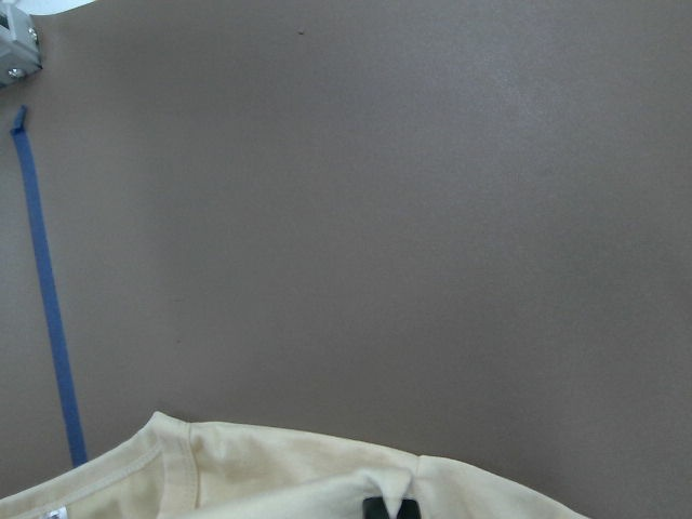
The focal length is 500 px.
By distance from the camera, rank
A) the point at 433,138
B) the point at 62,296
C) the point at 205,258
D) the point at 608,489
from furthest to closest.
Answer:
the point at 62,296
the point at 205,258
the point at 433,138
the point at 608,489

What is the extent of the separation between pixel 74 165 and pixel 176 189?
0.07 meters

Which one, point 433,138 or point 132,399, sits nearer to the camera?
point 433,138

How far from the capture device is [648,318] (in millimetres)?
208

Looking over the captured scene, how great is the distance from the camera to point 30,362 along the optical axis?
0.29 m

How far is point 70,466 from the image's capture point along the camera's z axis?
0.888 ft

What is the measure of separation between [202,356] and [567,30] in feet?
0.78

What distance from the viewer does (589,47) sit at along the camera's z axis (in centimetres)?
22.9

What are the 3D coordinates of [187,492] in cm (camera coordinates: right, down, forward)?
(-7.7, 11.4, 24.2)

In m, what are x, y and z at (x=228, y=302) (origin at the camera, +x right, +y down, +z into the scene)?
(-0.061, 0.023, 0.258)

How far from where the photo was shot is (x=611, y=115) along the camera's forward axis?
22.3 centimetres

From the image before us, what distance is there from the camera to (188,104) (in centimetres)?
28.1

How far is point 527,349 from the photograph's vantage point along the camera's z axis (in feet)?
0.71

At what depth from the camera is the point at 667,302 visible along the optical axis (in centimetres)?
20.7

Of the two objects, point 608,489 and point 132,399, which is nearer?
point 608,489

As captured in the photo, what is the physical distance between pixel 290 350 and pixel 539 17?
199mm

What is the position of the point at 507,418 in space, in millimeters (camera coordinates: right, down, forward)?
(69, 69, 215)

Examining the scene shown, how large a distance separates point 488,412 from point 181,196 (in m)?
0.19

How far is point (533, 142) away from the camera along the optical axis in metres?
0.23

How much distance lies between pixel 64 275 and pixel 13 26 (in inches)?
5.69

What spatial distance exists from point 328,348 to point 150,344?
99 mm

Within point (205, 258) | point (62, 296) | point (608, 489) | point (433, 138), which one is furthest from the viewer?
point (62, 296)
